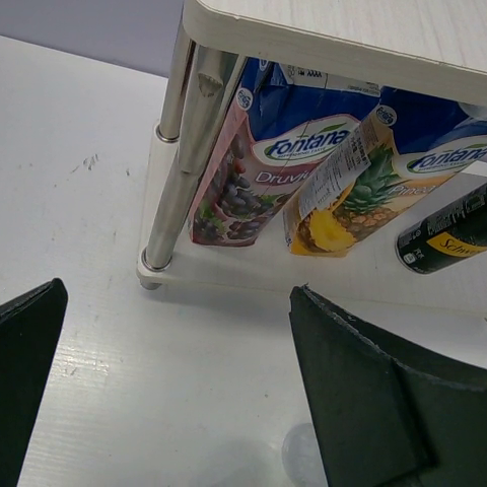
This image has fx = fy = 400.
Query: Tell me how much farther the gripper must advance to line up with the dark can located at (479, 222). Answer in centimetres. A rough figure will do.
Result: 17
Query: Work out how far left or right the dark can located at (479, 222) is from the claw. Answer in centimetres. A rough figure will do. Count right as positive.
Result: +27
